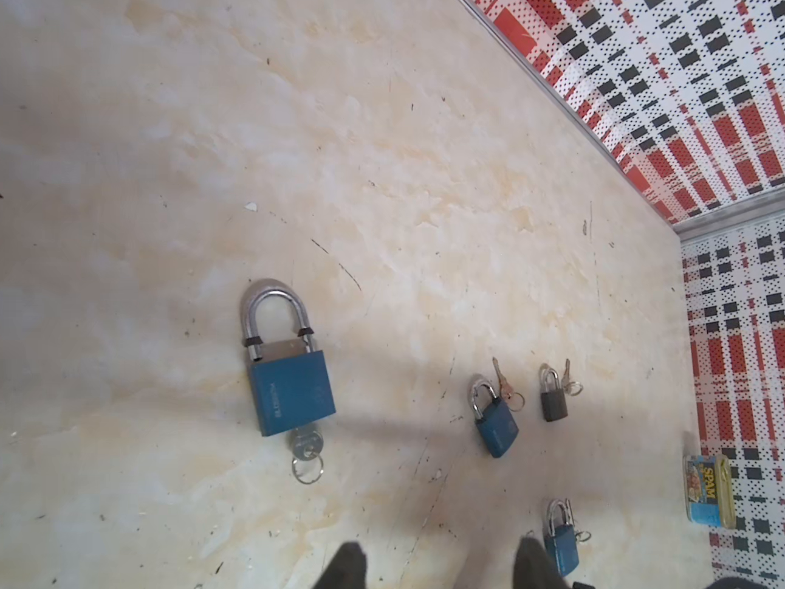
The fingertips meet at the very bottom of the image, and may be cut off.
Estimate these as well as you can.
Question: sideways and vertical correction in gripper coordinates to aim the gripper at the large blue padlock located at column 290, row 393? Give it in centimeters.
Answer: 8.5 centimeters to the left, 5.0 centimeters down.

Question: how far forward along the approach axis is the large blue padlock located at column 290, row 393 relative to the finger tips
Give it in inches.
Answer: ~5.5 inches.

